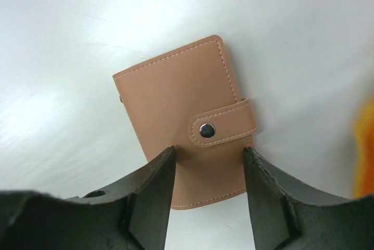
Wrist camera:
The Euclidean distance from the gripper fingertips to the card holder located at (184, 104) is 1.4 inches.
